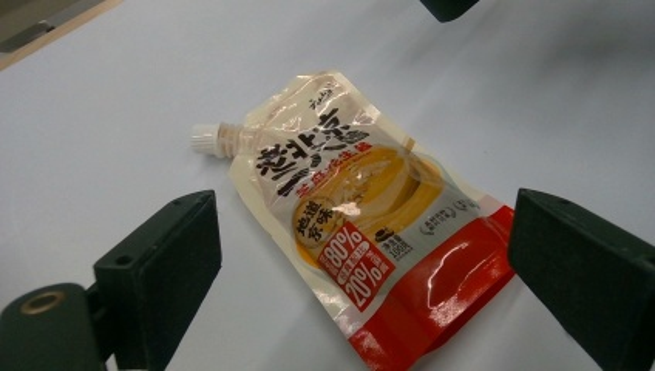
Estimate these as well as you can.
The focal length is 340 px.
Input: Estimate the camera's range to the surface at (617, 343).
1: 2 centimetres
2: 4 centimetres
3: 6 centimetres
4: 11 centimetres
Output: 3: 6 centimetres
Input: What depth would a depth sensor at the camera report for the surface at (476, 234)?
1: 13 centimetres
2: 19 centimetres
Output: 1: 13 centimetres
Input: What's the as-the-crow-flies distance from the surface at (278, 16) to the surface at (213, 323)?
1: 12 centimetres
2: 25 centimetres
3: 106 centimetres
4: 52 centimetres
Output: 2: 25 centimetres
